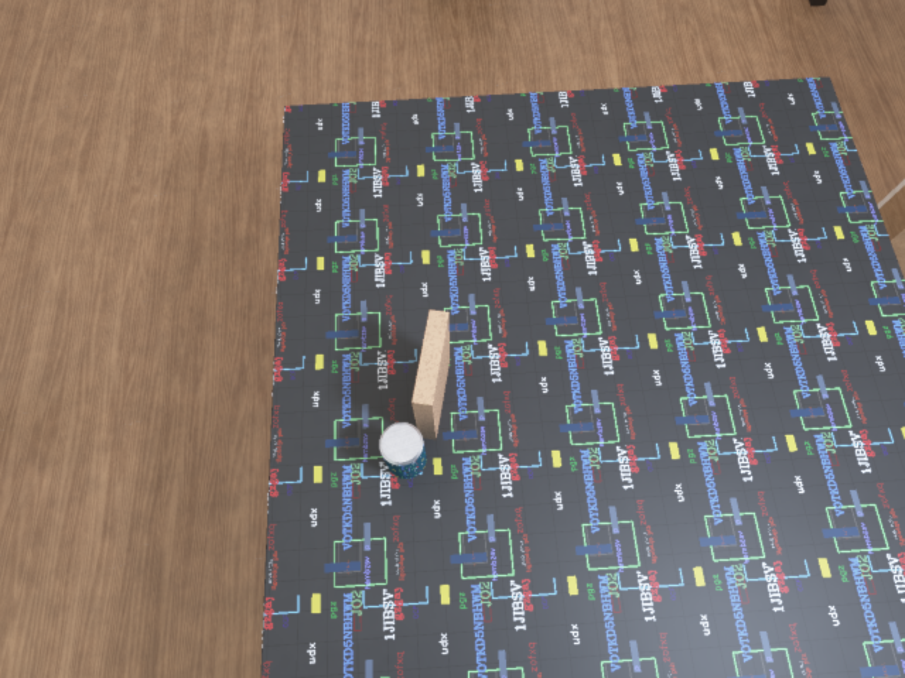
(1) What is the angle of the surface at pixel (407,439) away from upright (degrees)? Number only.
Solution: 90
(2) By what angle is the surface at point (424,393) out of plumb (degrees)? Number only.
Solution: 89
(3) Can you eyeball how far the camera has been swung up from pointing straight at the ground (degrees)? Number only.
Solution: 22
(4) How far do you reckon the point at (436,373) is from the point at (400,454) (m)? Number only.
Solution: 0.140
